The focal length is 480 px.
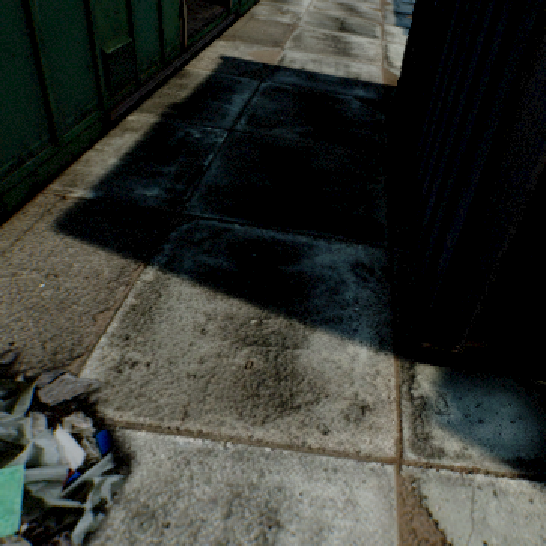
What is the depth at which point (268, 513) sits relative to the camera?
2.48 m

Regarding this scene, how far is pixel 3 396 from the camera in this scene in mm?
2963

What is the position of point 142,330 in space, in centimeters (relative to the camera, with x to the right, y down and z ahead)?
(-82, 36, 337)

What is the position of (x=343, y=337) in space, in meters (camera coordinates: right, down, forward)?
(0.52, 0.45, 3.39)

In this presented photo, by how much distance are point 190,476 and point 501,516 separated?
1.64 metres

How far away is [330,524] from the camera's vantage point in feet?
8.01

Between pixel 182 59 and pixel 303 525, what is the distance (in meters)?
6.25

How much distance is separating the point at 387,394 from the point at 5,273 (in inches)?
109

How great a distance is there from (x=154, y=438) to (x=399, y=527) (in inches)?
53.7

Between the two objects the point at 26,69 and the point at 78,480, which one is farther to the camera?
the point at 26,69

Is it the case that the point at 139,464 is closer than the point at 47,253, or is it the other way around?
the point at 139,464

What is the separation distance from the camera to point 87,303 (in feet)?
11.6

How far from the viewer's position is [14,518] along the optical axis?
8.12 feet

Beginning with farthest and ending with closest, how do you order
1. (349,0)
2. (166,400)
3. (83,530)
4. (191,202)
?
(349,0)
(191,202)
(166,400)
(83,530)

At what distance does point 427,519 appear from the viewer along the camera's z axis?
2.45 m

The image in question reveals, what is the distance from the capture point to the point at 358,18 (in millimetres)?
11760

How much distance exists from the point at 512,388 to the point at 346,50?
26.6 ft

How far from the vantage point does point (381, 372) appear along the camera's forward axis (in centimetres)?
317

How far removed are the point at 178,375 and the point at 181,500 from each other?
762mm

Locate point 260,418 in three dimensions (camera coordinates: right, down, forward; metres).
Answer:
(-0.04, 0.83, 2.88)

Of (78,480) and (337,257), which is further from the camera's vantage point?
(337,257)

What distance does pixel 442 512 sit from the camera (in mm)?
2481

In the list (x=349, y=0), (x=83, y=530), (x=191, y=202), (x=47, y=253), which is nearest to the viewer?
(x=83, y=530)
